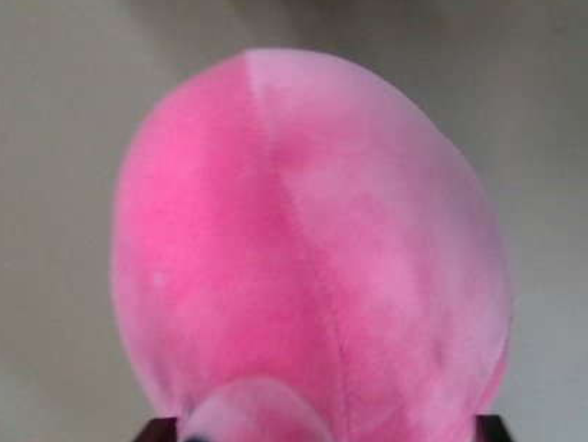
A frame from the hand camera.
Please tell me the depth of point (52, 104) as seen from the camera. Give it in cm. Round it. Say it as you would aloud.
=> forty centimetres
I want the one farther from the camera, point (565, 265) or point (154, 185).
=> point (565, 265)
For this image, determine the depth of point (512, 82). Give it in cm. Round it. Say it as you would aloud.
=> forty-two centimetres
